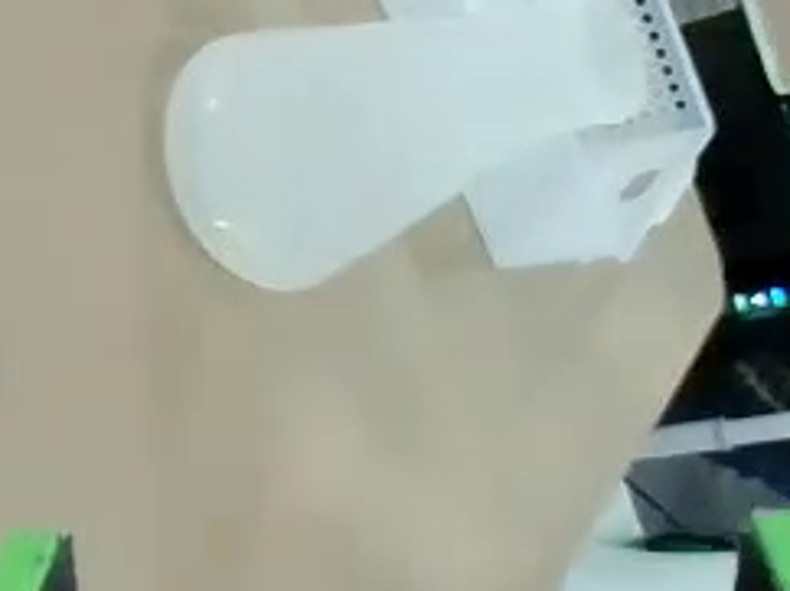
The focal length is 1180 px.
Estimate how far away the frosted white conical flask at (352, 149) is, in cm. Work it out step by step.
Physical size ≈ 17.3 cm
Edges: (172, 176), (640, 107)
Size in the image = sqrt((640 - 172)^2 + (176 - 107)^2) = 473 px
Depth = focal length * physical size / size in the image = 1180 * 17.3 / 473 = 43.2 cm
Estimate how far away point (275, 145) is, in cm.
43.1
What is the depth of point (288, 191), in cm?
43.9
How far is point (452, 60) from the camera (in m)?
0.395
